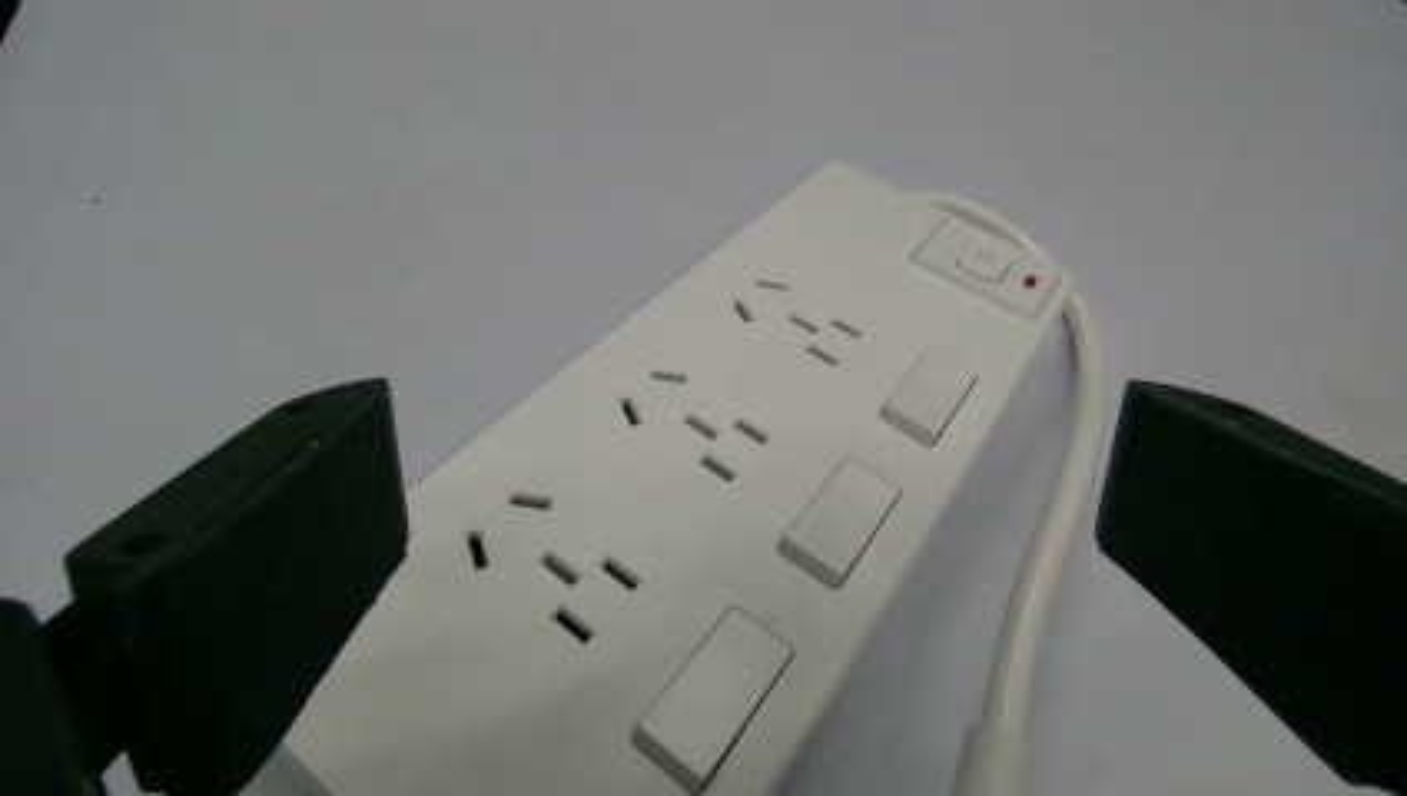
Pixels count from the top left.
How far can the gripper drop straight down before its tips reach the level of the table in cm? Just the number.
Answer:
6.7
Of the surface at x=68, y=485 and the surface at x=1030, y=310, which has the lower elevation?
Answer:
surface at x=68, y=485
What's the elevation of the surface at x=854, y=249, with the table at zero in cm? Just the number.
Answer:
2.6
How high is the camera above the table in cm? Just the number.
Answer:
15.3
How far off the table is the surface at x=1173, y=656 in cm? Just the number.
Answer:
0.0
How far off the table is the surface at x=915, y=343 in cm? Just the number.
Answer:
2.6
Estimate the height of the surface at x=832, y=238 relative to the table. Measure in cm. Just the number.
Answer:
2.6
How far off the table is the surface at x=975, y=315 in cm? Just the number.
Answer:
2.6
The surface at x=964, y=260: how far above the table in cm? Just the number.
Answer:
2.8
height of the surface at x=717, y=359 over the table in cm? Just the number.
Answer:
2.6
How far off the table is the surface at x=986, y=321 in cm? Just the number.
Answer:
2.6
